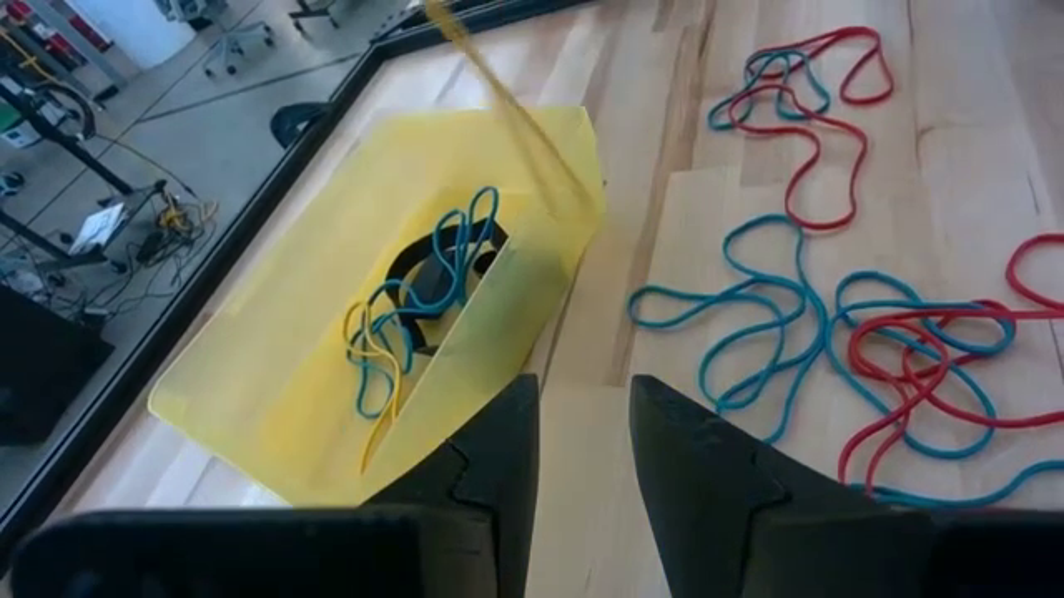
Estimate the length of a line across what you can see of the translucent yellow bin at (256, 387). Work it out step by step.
Physical size ≈ 29.5 cm
Opposite edges: (251, 476), (568, 109)
Size in the image = √((568 − 251)² + (476 − 109)²) = 485 px
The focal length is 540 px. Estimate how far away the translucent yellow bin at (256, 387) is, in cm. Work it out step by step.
Depth = focal length × physical size ÷ size in the image = 540 × 29.5 ÷ 485 = 32.8 cm
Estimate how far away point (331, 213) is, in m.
0.381
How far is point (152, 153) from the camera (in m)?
3.581
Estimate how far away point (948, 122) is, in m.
0.284
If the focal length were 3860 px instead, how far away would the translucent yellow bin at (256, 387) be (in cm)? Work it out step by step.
Depth = focal length × physical size ÷ size in the image = 3860 × 29.5 ÷ 485 = 234.8 cm
